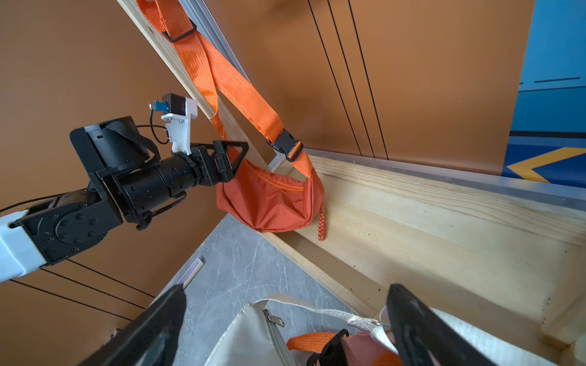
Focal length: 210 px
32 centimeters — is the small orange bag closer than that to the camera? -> No.
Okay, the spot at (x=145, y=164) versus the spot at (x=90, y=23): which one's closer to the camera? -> spot at (x=145, y=164)
